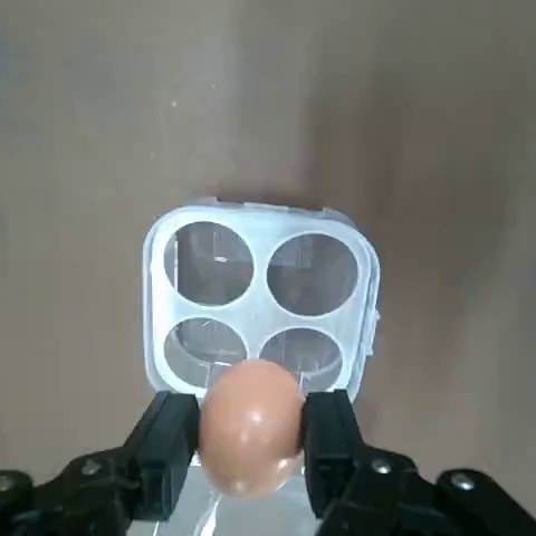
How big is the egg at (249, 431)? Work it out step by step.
Real size ≈ 4.0 cm
Opposite edges: (245, 496), (255, 359)
Size in the image = √((255 − 245)² + (496 − 359)²) = 137 px
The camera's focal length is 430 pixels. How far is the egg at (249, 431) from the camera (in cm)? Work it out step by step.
Depth = focal length × real size / size in the image = 430 × 4.0 / 137 = 12.6 cm
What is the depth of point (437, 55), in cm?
18.8
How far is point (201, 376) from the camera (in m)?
0.224
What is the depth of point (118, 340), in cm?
24.1
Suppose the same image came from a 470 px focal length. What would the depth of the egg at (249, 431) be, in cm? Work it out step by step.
Depth = focal length × real size / size in the image = 470 × 4.0 / 137 = 13.7 cm
